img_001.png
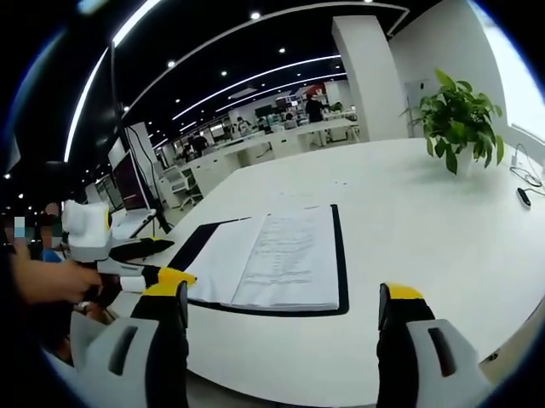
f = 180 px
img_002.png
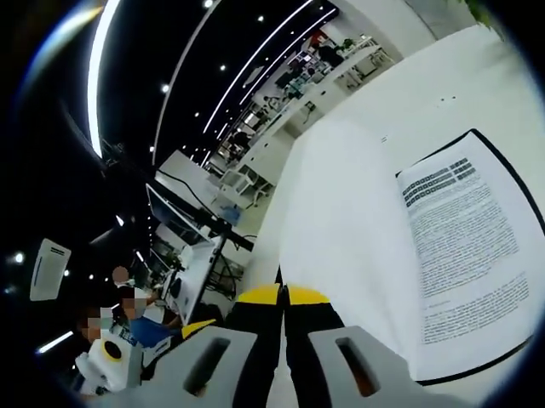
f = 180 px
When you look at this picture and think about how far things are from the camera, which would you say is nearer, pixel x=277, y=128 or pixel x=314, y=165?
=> pixel x=314, y=165
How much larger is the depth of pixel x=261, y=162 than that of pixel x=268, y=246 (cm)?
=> 223.0
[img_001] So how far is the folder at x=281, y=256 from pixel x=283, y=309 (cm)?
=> 12.2
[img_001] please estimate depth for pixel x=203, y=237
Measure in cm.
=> 54.4
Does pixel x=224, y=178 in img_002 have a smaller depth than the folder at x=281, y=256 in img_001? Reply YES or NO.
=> NO
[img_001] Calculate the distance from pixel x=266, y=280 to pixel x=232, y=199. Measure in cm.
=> 51.7
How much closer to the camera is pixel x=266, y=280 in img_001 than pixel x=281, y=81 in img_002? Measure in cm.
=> 425.1
